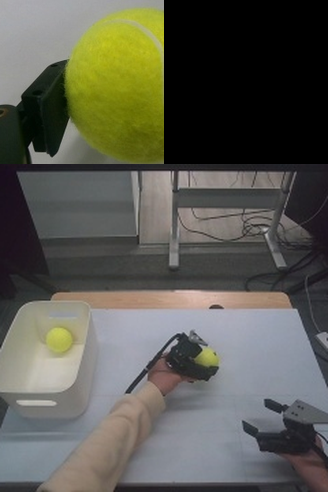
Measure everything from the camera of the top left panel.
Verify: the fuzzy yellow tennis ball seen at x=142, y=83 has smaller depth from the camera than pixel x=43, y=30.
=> Yes.
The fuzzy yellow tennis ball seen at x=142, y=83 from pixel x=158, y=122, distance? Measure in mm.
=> 17 mm.
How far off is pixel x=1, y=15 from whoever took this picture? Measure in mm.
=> 195 mm.
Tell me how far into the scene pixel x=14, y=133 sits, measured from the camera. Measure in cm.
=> 6.8 cm.
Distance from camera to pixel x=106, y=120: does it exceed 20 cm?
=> No.
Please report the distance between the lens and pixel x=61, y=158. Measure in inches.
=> 5.1 in.
